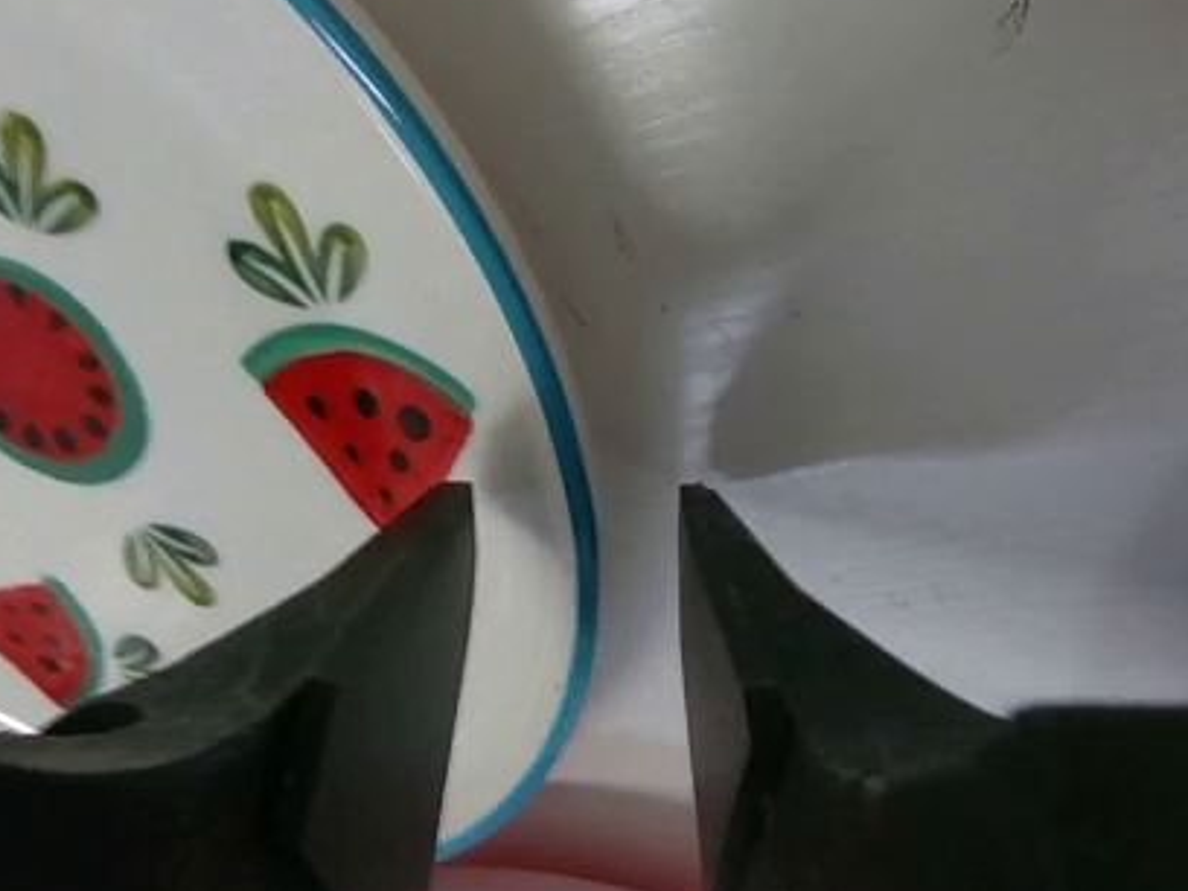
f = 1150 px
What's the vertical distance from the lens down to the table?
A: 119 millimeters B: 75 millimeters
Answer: A: 119 millimeters
